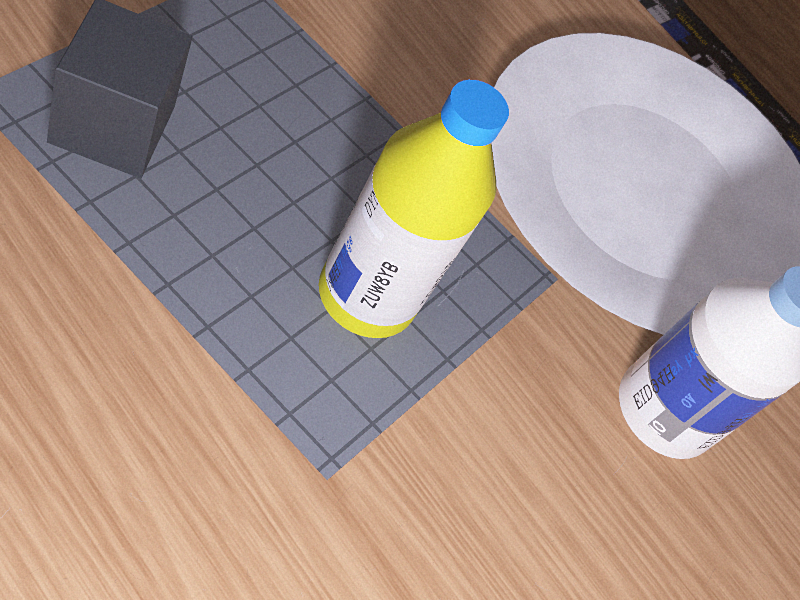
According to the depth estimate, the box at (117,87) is 61.8 centimetres from the camera.
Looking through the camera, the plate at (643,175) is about 80.9 centimetres away.
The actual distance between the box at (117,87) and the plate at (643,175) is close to 37.7 centimetres.
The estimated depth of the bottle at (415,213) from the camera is 57.0 centimetres.
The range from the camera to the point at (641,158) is 81.7 centimetres.
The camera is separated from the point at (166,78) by 63.2 centimetres.
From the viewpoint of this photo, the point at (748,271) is 78.8 centimetres away.
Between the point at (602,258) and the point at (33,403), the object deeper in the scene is the point at (602,258).
